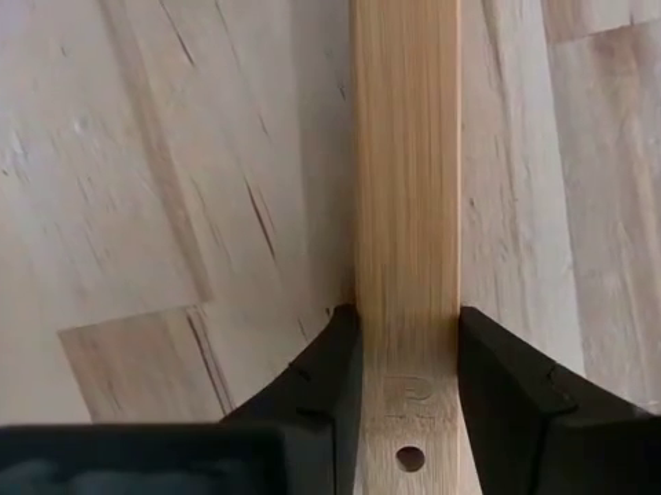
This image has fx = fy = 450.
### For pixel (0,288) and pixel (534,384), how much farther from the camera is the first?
5.5 centimeters

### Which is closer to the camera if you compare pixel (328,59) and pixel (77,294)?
pixel (328,59)

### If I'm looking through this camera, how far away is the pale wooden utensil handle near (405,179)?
9.1 centimeters

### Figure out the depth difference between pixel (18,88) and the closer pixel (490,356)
3.2 centimeters

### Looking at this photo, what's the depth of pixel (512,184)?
9.8 centimeters

